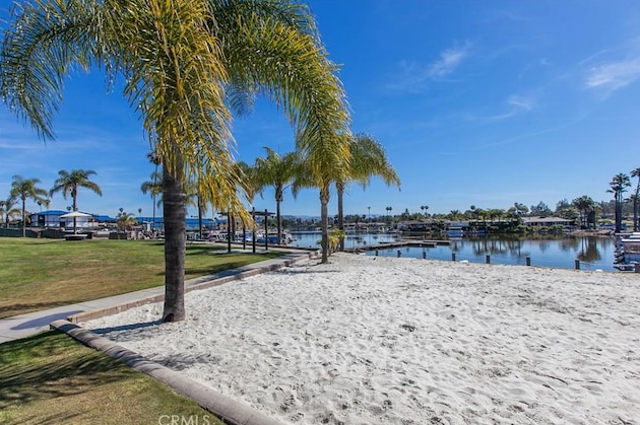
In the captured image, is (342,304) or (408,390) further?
(342,304)

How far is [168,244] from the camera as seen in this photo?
6.20 meters

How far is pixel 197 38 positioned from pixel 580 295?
32.4 feet

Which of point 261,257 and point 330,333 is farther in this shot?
point 261,257

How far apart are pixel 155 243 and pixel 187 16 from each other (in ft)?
86.2

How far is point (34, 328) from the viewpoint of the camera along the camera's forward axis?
6269mm

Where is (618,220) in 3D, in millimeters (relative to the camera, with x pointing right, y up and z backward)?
(62593, -1737, -68354)

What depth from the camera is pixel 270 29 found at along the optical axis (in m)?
5.58

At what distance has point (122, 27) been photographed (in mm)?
3795

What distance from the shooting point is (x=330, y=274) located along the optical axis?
12244 mm

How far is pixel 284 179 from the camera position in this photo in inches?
1046

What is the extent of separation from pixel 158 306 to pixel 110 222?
83604mm

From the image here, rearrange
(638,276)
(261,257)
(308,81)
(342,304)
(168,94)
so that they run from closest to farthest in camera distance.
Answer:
(168,94)
(308,81)
(342,304)
(638,276)
(261,257)

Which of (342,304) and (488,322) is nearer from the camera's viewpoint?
(488,322)

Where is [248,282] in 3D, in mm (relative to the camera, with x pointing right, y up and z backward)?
(-2359, -2314, -10792)

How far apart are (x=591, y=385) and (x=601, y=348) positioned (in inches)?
59.7

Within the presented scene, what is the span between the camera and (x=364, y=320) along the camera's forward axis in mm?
6328

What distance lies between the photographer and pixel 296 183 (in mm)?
23663

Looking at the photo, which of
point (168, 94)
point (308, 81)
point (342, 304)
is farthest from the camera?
point (342, 304)

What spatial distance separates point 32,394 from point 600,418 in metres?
5.83

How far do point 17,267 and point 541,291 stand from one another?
62.1 ft

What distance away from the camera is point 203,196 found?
3.71 metres

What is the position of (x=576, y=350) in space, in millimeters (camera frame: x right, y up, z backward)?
(3702, -1996, -4693)
